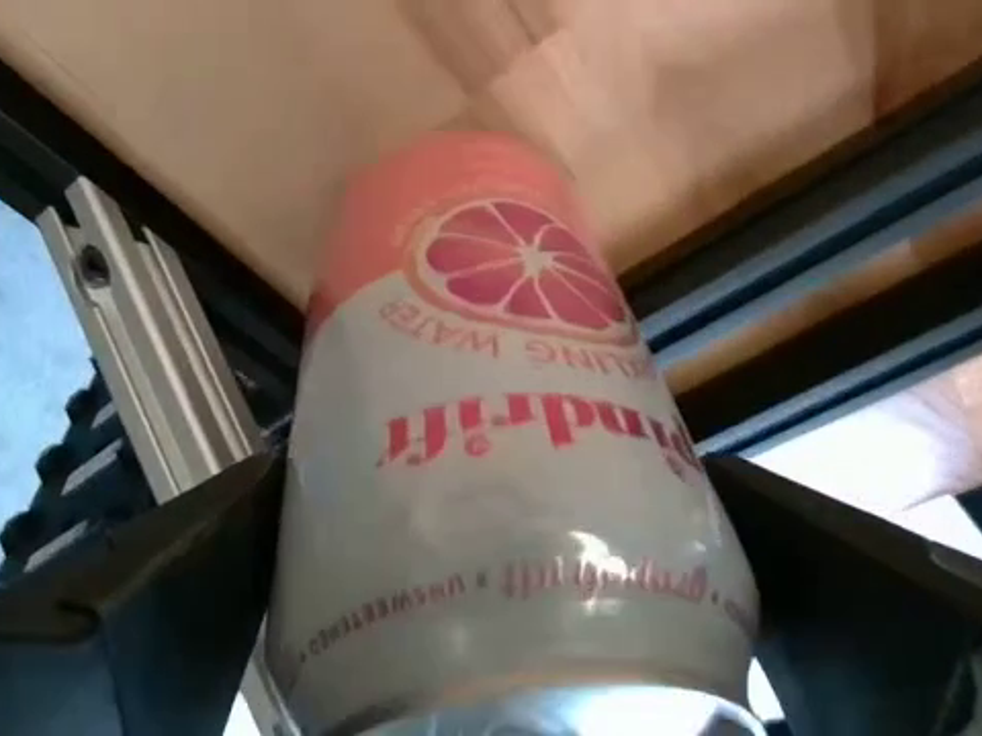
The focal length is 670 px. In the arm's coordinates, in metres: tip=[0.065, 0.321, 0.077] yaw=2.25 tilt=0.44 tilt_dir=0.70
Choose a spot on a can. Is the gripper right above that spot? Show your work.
Can: pixel (514, 595)
Where the gripper would land: (485, 220)
Offset right in the image ≈ -0.004 m
Offset up in the image ≈ 0.027 m (measured parallel to the ground, though from here the point appears below the landing spot)
Image right, in the arm's axes = (cos(yaw), sin(yaw)) = (cos(2.25), sin(2.25)) = (-0.628, 0.778)
Image up, in the arm's axes = (-sin(yaw), cos(yaw)) = (-0.778, -0.628)
Move = offset right × image right + offset up × image up = -0.004 × (-0.628, 0.778) + 0.027 × (-0.778, -0.628) = (-0.018, -0.020) m
Goal = tip + move = (0.065, 0.321) + (-0.018, -0.020) = (0.047, 0.301) m
Distance to move = √((-0.018)² + (-0.020)²) = 0.027 m
Lined up (within 0.02 m)? 0.027 ≥ 0.02, so no
